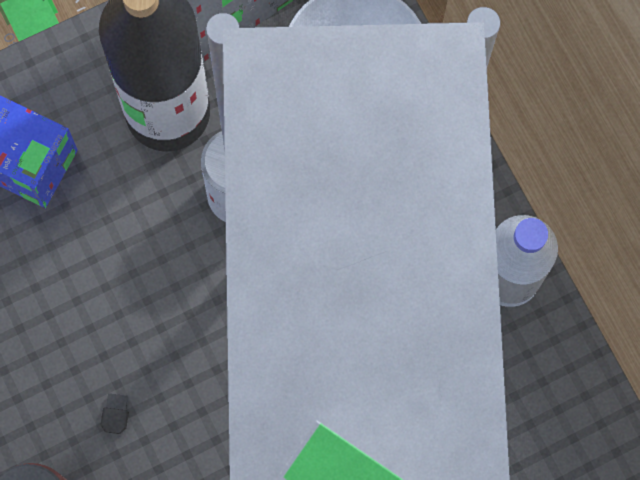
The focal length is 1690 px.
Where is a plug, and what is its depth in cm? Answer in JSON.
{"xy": [115, 414], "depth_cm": 165.2}
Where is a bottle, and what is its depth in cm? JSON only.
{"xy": [523, 258], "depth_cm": 155.7}
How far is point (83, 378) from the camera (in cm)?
167.2
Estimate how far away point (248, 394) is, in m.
1.02
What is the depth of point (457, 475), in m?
1.01
